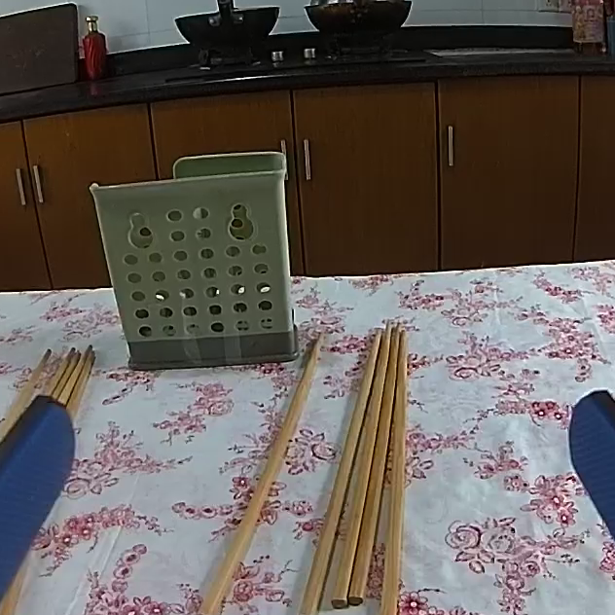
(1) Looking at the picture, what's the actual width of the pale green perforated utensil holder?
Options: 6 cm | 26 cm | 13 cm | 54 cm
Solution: 13 cm
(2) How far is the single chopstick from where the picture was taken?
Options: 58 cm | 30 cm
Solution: 30 cm
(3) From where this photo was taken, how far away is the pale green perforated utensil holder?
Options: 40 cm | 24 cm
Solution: 40 cm
